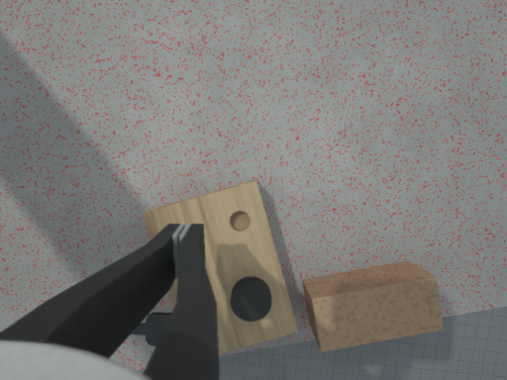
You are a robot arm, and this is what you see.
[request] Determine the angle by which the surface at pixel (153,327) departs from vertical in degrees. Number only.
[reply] 90
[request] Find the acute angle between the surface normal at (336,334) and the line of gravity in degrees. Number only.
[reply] 0
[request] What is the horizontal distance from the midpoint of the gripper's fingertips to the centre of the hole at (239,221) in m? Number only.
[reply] 0.025
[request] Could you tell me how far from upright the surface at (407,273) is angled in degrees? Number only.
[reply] 0
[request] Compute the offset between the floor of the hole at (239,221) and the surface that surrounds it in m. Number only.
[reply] 0.007
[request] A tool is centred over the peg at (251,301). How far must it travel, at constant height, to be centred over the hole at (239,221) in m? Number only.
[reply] 0.050
